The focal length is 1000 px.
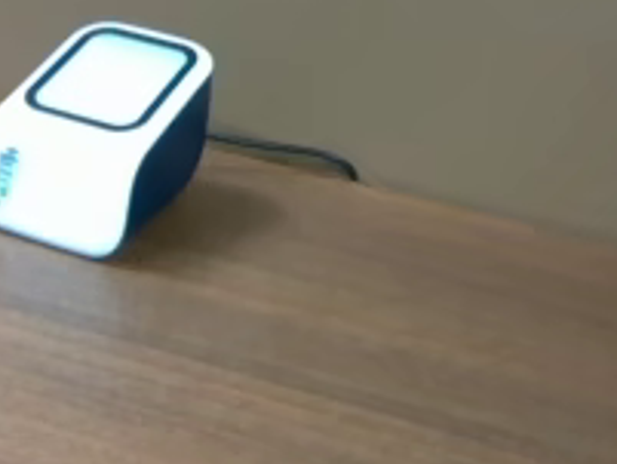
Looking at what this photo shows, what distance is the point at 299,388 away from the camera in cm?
44.1

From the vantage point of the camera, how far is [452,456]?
1.354 ft

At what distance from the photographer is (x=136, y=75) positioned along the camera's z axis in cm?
54.1

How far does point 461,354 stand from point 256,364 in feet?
0.331

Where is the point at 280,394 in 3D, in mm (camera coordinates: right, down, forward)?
(-11, 70, 435)

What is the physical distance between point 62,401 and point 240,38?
0.963ft

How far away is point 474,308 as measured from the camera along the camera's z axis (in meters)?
0.518

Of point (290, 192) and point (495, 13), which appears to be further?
point (290, 192)

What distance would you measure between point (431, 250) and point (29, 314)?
22.6 cm

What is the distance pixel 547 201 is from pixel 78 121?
0.957 feet

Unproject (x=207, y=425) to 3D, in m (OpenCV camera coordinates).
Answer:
(-0.041, 0.078, 0.410)

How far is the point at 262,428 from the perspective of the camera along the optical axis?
0.412m

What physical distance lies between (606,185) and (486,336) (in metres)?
0.167

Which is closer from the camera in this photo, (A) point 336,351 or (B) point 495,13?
(A) point 336,351

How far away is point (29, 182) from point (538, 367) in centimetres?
27.1

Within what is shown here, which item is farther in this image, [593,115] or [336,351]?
[593,115]

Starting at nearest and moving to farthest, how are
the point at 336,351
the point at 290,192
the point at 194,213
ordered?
1. the point at 336,351
2. the point at 194,213
3. the point at 290,192

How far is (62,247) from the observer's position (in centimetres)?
51.9

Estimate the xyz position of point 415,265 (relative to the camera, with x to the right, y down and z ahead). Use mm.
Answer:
(60, 18, 551)

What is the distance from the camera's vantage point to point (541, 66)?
586 millimetres

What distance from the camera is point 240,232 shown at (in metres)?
0.560

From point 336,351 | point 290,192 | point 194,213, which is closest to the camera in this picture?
point 336,351

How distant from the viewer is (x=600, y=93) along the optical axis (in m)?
0.584
